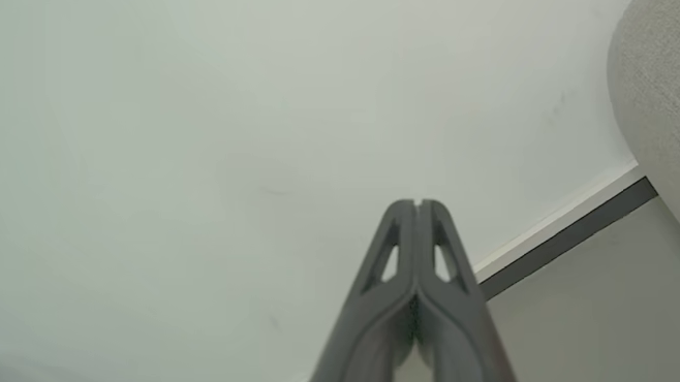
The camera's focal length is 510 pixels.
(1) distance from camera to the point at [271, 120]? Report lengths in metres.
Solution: About 0.635 m from the camera.
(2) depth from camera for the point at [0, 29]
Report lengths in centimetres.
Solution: 60.6 cm or so.
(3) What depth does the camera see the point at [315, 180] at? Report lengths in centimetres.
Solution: Somewhere near 67.9 cm.
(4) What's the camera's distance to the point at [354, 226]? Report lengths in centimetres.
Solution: 71.6 cm.
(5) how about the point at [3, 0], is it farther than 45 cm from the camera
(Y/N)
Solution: Y
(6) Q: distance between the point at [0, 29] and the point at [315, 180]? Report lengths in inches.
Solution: About 15.6 in, straight-line.
